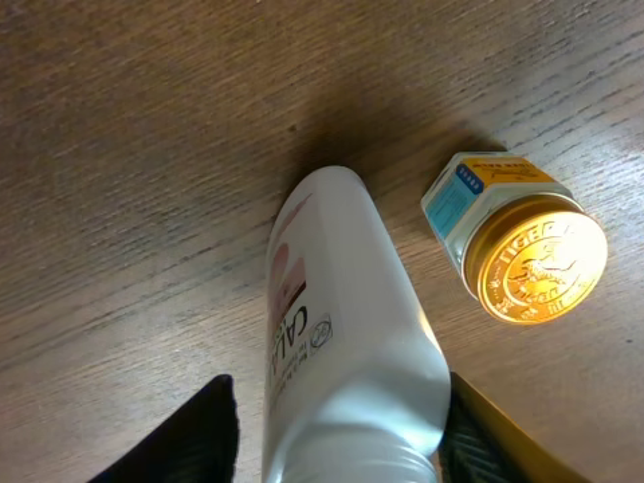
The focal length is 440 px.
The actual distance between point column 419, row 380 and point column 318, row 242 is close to 47mm.
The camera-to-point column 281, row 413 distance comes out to 79mm.
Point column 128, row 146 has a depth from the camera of 145mm.
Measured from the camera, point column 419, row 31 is 133mm away.
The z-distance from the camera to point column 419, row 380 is 79mm.
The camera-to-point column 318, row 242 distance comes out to 113mm.
